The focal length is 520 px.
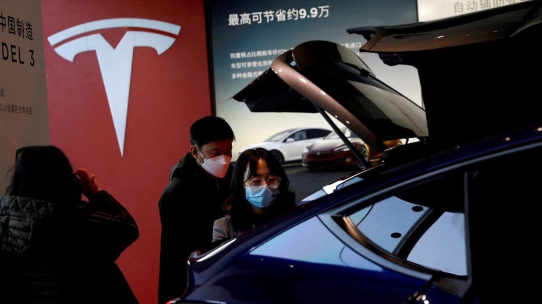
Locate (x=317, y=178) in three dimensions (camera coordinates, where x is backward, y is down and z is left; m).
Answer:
(-4.09, 0.21, -0.37)

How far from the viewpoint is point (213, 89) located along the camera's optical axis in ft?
14.1

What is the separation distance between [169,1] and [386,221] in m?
3.23

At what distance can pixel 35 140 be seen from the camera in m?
2.63

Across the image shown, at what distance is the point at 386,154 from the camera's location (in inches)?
62.2

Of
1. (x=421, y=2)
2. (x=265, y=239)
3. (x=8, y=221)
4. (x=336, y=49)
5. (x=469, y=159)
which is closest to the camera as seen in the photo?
(x=469, y=159)

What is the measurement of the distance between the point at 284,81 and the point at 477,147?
99 centimetres

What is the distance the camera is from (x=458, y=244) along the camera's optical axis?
1500 mm

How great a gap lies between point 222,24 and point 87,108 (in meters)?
1.41

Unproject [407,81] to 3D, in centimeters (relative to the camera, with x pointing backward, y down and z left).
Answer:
(-391, -53, -103)

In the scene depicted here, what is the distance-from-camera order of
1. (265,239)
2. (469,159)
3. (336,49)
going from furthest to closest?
(336,49) > (265,239) > (469,159)

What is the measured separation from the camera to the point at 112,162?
4535 millimetres

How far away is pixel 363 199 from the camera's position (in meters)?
1.36

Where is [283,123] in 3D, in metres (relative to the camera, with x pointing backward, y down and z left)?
(-4.14, -0.23, -0.10)

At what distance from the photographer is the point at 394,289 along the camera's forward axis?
49.8 inches

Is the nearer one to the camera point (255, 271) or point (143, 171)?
point (255, 271)

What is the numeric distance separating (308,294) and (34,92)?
6.32 feet

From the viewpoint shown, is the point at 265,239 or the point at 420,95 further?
the point at 420,95

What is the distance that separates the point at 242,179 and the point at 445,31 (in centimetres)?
106

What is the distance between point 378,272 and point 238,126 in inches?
119

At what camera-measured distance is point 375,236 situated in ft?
4.83

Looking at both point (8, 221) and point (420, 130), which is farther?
point (420, 130)

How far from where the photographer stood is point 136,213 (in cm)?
450
